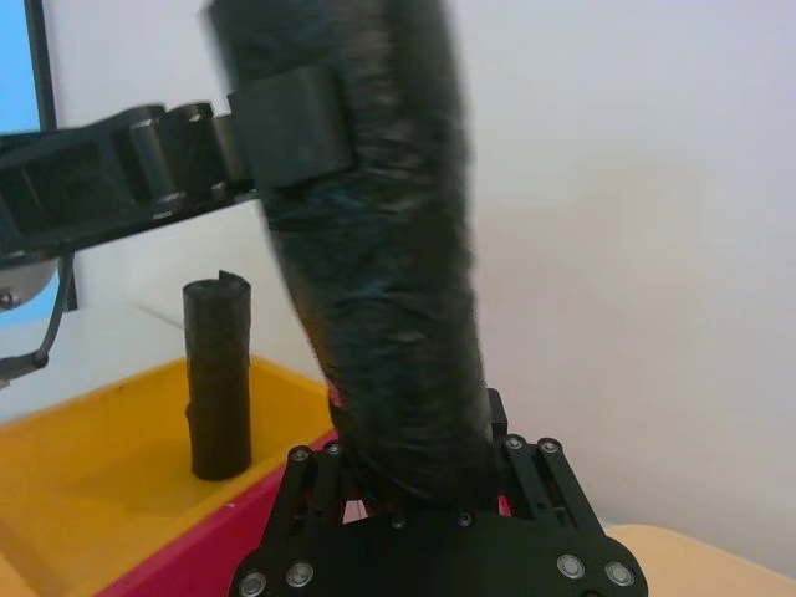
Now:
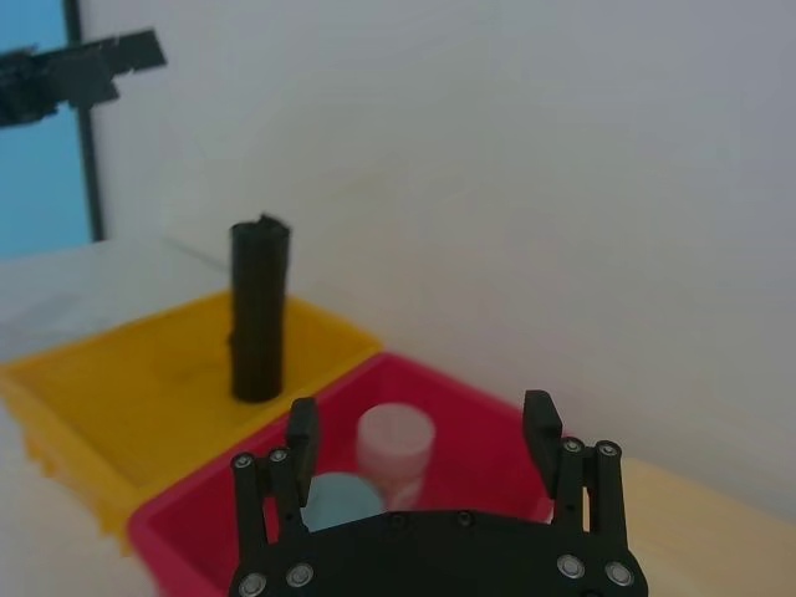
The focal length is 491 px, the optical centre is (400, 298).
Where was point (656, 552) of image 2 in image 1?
out of view
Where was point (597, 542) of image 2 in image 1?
on the gripper
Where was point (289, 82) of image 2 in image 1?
hidden
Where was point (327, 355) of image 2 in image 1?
[300, 421]
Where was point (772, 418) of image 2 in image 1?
out of view
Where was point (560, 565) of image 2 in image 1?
on the gripper
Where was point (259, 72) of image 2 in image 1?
hidden
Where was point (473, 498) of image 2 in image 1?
hidden
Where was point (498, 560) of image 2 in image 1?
on the gripper
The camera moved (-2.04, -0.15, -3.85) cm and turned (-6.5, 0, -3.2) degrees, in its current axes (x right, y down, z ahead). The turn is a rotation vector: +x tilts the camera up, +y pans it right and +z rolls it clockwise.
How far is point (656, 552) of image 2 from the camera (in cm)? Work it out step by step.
Same point in image 1: out of view, so can't triangulate
Depth by eye ~ 32.4 cm
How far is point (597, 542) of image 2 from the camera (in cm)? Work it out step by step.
Same point in image 1: it moves with the camera, so can't triangulate
Depth by eye ~ 10.5 cm
